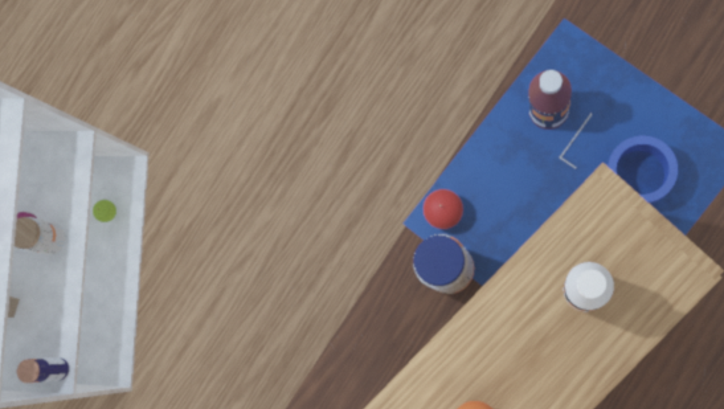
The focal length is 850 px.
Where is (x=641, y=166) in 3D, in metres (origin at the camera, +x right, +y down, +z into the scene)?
(0.429, -0.059, 1.291)

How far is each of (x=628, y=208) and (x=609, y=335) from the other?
0.504ft

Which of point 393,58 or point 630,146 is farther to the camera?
point 393,58

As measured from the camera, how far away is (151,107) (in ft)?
7.914

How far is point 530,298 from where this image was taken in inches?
39.97

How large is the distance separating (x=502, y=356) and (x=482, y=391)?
0.048m

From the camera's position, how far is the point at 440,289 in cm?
119.6

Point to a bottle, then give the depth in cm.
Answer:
(588, 286), 89.1 cm

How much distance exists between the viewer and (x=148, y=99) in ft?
7.931

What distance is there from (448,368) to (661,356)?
408mm

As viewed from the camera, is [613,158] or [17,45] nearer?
[613,158]

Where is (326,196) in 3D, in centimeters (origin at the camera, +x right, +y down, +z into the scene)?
(-9.4, -2.1, 227.2)

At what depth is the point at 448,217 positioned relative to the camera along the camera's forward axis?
128.7 centimetres

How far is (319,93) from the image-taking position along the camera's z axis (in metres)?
2.320

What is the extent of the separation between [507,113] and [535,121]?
0.053 m

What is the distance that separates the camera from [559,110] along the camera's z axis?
122.6 centimetres

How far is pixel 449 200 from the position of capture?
128.8 centimetres
